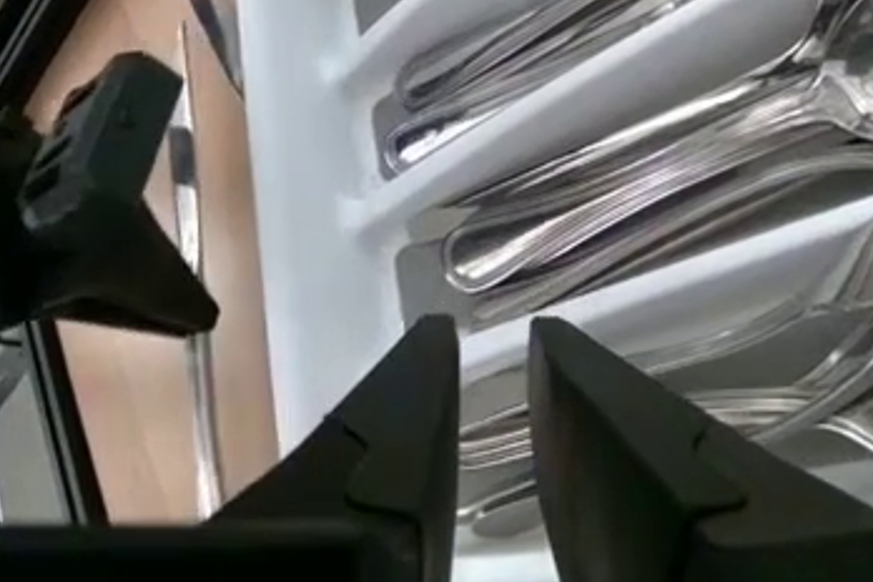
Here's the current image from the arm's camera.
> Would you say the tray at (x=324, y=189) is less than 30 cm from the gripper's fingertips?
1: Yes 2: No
1
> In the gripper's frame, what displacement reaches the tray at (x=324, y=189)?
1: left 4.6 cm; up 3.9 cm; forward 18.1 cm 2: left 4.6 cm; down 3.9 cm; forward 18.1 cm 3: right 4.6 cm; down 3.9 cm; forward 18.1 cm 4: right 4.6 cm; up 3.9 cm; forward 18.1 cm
2
